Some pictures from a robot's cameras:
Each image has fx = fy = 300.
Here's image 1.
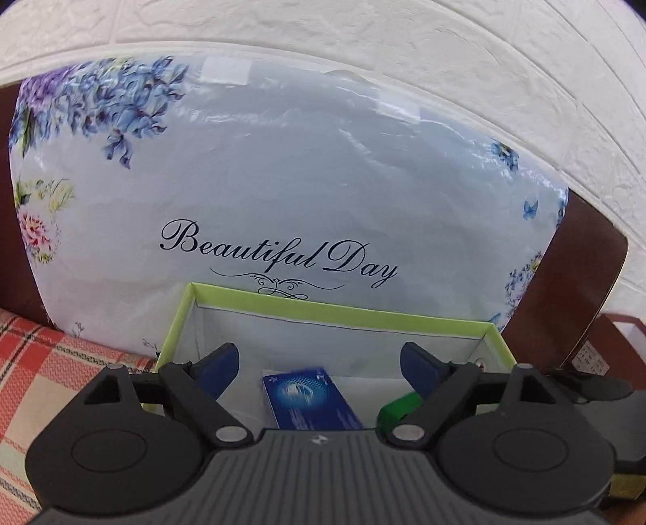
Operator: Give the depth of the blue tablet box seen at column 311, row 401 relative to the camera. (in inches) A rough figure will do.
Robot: That's 9 inches.
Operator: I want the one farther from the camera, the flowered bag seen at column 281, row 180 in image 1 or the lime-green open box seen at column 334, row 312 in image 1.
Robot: The lime-green open box is the more distant one.
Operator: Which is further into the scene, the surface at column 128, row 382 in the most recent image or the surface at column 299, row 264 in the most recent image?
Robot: The surface at column 299, row 264 in the most recent image, by depth.
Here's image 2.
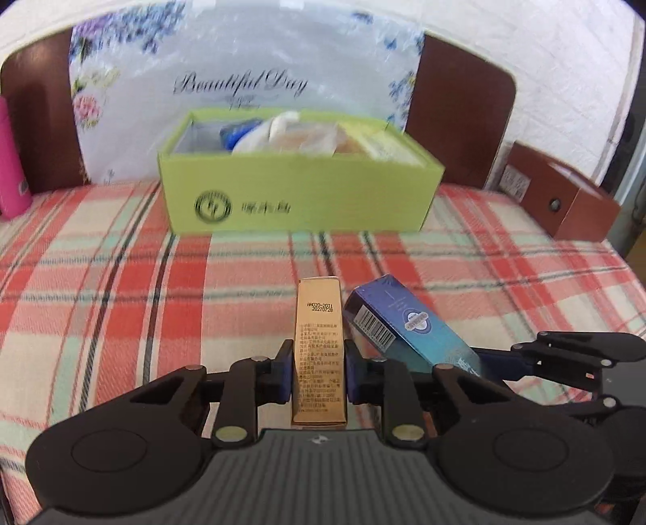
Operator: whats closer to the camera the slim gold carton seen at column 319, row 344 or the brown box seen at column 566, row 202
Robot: The nearer one is the slim gold carton.
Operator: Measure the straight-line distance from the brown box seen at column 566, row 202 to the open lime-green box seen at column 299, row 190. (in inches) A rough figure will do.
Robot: roughly 17 inches
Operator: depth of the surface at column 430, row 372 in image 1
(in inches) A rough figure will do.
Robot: The depth is 4 inches.
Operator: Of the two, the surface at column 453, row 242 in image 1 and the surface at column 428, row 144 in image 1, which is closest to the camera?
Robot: Should be the surface at column 428, row 144 in image 1.
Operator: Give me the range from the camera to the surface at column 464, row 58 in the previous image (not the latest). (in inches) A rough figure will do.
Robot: 6 inches.
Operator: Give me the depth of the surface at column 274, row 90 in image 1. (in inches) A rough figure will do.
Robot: 6 inches.
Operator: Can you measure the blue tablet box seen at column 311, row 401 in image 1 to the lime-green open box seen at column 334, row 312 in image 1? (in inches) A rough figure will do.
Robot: I'd say 3 inches.
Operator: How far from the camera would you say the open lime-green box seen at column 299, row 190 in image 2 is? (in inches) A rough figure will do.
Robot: I'd say 11 inches.
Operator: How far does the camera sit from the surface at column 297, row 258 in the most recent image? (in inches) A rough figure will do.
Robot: About 11 inches from the camera.
